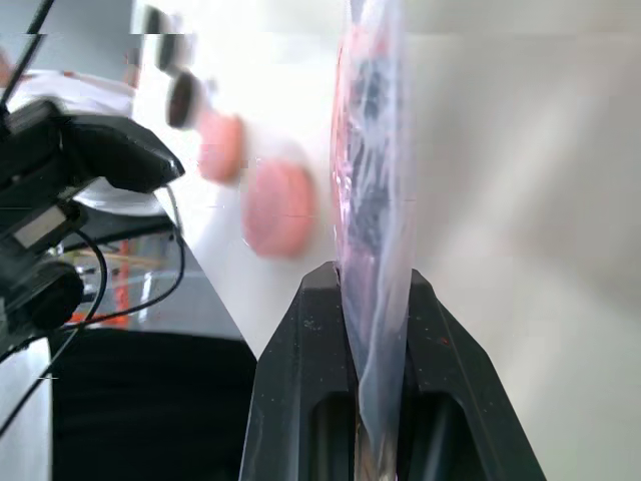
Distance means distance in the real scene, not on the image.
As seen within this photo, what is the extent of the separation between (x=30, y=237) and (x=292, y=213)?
0.415 ft

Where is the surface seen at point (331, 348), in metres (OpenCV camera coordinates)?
(0.002, 0.018, 0.062)

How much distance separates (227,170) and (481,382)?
279 mm

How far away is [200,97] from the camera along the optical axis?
1.215ft

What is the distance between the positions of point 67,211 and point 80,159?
3.0 cm

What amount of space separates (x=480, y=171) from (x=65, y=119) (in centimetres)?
17.0

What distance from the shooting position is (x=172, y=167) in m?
0.16

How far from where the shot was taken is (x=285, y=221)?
0.754ft

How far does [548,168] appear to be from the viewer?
125 millimetres

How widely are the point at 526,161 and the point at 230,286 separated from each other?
0.789 ft

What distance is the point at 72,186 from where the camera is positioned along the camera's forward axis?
182mm

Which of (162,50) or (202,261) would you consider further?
(162,50)

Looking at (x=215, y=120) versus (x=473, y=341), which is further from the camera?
(x=215, y=120)

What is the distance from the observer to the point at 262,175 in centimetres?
25.3

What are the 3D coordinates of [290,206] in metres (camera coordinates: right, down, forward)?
(-0.017, -0.017, 0.228)

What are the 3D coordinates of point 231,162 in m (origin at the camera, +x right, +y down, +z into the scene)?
(-0.070, -0.057, 0.307)

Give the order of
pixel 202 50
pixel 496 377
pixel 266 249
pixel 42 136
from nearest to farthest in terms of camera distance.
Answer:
pixel 496 377
pixel 42 136
pixel 266 249
pixel 202 50

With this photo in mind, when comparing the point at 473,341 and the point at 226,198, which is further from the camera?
the point at 226,198

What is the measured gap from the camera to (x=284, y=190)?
9.17 inches

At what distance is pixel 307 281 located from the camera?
7.7cm

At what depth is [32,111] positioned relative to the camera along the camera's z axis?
6.42 inches

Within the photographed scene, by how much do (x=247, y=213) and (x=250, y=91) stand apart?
0.354ft

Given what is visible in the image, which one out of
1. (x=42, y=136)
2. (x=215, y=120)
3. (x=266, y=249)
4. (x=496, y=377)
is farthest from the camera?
(x=215, y=120)
